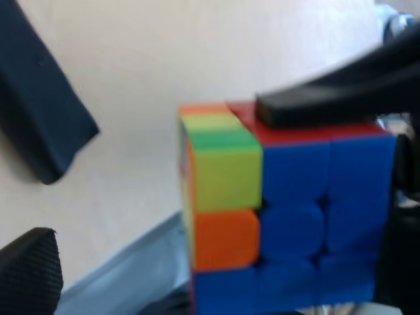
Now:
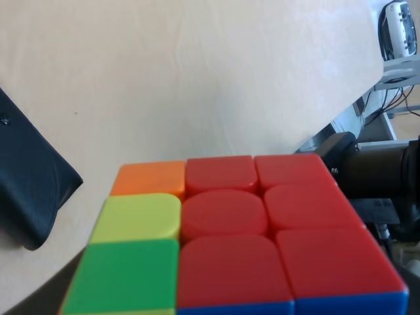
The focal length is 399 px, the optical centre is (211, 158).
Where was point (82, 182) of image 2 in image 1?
[98, 131]
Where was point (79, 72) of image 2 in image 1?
[105, 31]
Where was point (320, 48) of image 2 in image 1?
[327, 45]
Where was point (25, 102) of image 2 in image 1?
[56, 51]
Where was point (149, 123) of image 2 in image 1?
[163, 88]
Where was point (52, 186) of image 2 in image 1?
[74, 129]
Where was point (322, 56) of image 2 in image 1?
[328, 52]
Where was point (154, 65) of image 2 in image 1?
[173, 36]
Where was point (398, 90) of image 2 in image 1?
hidden
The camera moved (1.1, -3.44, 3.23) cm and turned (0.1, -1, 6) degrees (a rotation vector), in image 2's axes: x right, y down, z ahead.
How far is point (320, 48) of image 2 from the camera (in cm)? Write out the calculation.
Same point in image 1: (327, 45)
Lens distortion: small
Corrected for the turn = (327, 45) rotated by (-0.1, 1, -6) degrees = (322, 33)
Parallax in y = 33 - 48 = -15 px
Pixels from centre = 33 - 158 = -125 px
Depth = (focal length * move down - pixels from centre * move ahead) / parallax = (399 * (-3.44) - (-125) * 3.23) / (-15) = (-1372.56 - (-403.75)) / (-15) = -968.81 / (-15) = 64.6 cm
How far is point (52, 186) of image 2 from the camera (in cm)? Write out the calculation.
Same point in image 1: (74, 129)
Lens distortion: small
Corrected for the turn = (74, 129) rotated by (-0.1, 1, -6) degrees = (80, 144)
Parallax in y = 144 - 186 = -42 px
Pixels from centre = 144 - 158 = -14 px
Depth = (focal length * move down - pixels from centre * move ahead) / parallax = (399 * (-3.44) - (-14) * 3.23) / (-42) = (-1372.56 - (-45.22)) / (-42) = -1327.34 / (-42) = 31.6 cm
